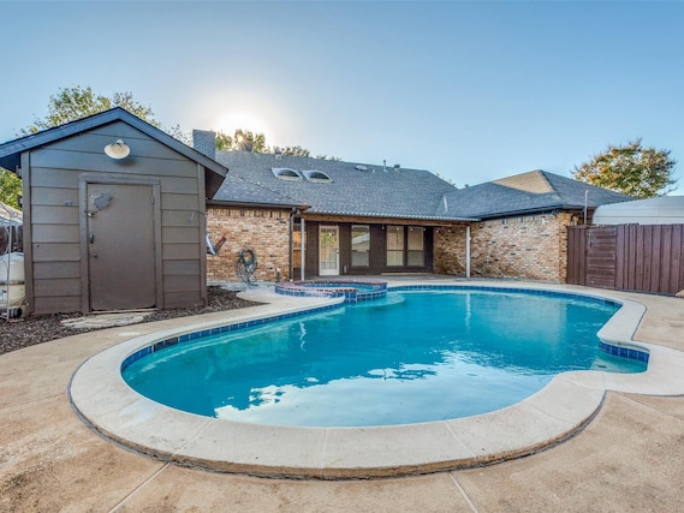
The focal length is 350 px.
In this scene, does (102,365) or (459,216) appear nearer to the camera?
(102,365)

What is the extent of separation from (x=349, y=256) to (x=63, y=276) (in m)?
9.95

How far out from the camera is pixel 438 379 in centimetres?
384

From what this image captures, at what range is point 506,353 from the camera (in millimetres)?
4723

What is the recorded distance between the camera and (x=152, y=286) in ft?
19.8

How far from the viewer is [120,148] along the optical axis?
5.59 metres

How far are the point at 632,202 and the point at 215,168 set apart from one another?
11644 mm

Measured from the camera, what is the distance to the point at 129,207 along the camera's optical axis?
19.2 ft

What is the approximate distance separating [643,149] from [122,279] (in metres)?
27.0

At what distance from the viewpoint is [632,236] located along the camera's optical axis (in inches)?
366

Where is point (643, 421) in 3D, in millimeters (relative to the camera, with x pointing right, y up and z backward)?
(1895, -1033, -2188)

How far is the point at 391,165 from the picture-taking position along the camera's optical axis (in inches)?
743

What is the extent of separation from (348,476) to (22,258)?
253 inches

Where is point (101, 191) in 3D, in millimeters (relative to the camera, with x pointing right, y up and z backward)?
(-3858, 1043, -5704)

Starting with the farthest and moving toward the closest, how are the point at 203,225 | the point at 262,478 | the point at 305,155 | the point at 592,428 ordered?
the point at 305,155
the point at 203,225
the point at 592,428
the point at 262,478

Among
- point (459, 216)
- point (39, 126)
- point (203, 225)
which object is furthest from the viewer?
point (39, 126)

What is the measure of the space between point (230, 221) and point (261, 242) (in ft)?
3.55

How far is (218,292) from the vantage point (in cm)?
815

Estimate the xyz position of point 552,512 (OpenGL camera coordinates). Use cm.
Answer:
(85, -104, -142)

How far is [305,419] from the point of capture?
9.48 feet

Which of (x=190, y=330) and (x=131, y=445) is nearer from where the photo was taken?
(x=131, y=445)

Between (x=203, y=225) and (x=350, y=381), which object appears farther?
(x=203, y=225)

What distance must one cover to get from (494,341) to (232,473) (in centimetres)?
460
